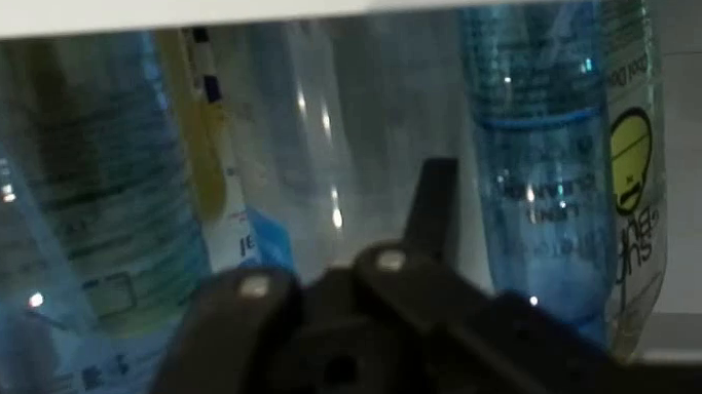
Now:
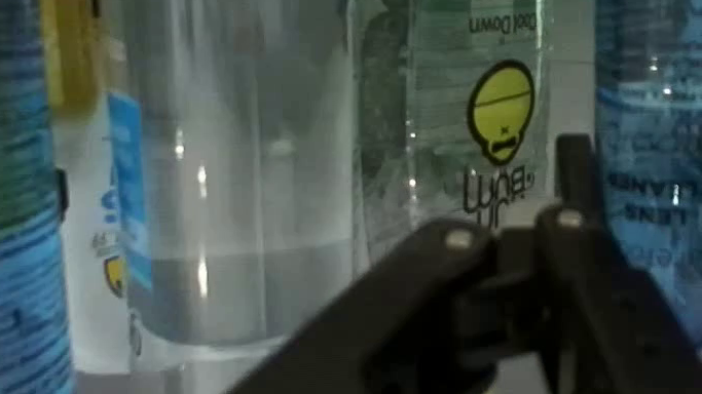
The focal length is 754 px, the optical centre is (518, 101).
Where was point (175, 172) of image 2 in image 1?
hidden
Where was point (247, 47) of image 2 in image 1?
[378, 145]
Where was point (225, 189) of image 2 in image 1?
hidden
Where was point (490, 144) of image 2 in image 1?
[619, 195]
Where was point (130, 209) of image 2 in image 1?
hidden
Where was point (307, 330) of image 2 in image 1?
on the gripper
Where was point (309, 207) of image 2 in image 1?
hidden
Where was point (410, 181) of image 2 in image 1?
hidden
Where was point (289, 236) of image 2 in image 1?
hidden
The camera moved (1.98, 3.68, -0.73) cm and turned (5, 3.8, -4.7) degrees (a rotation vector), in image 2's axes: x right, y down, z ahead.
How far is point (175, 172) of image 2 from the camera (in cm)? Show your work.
Same point in image 1: hidden, so can't triangulate
Depth by eye: about 19.0 cm
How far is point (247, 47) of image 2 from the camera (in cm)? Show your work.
Same point in image 1: (378, 145)
Lens distortion: small
Without the rotation = (378, 145) rotated by (-5, -3.8, 4.7) degrees = (318, 199)
Shift in y = 199 - 47 = 152 px
Pixels from centre = 199 - 101 = 98 px
Depth = (focal length * move down - pixels from centre * move ahead) / shift = (754 * 3.68 - 98 * (-0.73)) / 152 = (2774.72 - (-71.54)) / 152 = 2846.26 / 152 = 18.7 cm
